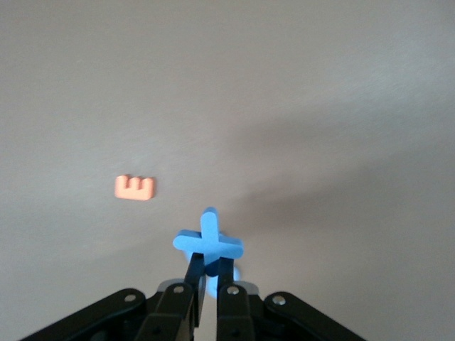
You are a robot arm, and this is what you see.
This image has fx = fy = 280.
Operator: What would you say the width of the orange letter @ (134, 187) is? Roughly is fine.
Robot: 2 cm
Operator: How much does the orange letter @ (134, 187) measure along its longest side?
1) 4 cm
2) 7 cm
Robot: 1
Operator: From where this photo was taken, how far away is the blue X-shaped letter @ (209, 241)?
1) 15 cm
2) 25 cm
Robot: 1
